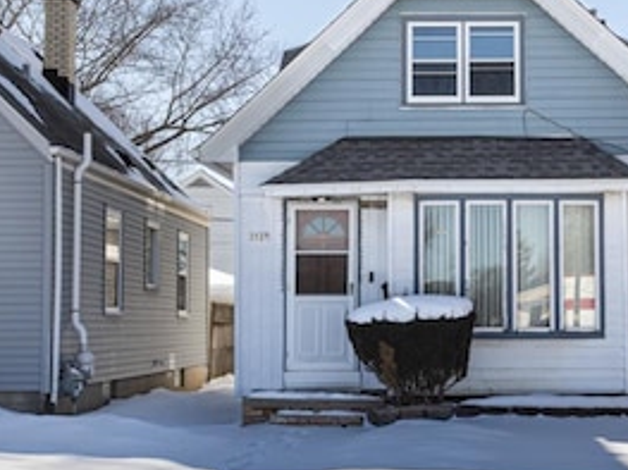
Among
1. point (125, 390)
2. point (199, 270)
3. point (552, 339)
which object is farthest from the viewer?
point (199, 270)

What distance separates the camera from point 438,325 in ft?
39.9

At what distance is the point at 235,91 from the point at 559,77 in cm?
1878

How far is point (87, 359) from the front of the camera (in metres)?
14.1

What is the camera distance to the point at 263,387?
14.2 m

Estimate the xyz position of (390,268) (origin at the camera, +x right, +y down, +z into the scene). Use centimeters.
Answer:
(93, 41, 1355)

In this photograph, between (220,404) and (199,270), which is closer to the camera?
(220,404)

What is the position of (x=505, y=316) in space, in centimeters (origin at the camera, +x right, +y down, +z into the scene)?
(234, 100, 1343)

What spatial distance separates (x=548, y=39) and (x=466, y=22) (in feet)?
3.59

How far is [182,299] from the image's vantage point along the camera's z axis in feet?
65.2

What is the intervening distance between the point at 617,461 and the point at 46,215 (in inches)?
308

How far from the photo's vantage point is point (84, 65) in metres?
31.3

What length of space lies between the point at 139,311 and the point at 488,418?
6.79 meters

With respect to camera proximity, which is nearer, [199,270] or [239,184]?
[239,184]

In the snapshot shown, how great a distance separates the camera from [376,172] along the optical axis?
44.3 feet

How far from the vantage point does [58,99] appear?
59.0ft

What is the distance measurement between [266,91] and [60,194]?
9.29 ft

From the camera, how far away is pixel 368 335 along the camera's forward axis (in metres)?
12.3

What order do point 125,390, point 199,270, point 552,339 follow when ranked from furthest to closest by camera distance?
point 199,270, point 125,390, point 552,339

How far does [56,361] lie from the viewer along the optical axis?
45.4ft

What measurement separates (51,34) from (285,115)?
5.68 m

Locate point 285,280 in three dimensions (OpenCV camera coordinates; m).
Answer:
(-0.35, 0.58, 14.19)

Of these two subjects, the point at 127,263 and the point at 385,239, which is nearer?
the point at 385,239
